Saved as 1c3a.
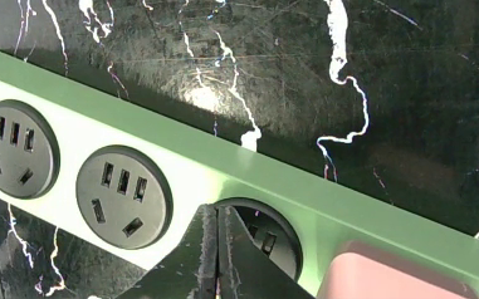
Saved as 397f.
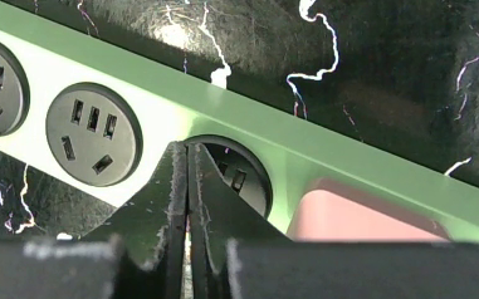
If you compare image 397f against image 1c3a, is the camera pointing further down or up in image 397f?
down
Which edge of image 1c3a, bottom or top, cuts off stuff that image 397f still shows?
bottom
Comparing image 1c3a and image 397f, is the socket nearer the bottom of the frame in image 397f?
no
